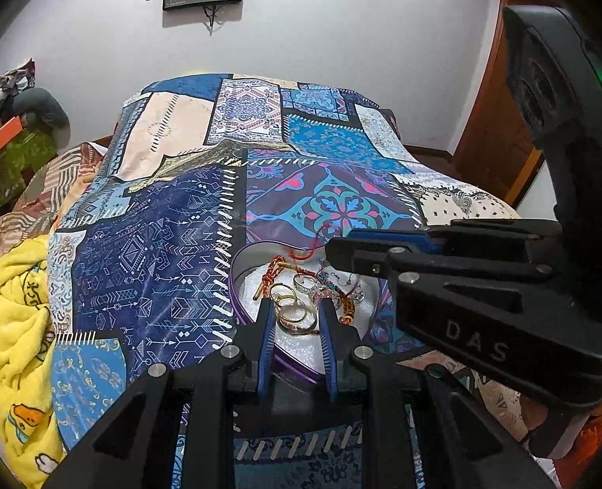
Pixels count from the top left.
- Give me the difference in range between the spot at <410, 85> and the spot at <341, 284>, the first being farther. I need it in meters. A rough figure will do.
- About 1.14 meters.
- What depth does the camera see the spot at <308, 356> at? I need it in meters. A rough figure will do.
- Approximately 0.11 meters.
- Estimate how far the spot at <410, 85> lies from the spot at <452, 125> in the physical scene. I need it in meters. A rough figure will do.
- 0.65 meters or so.
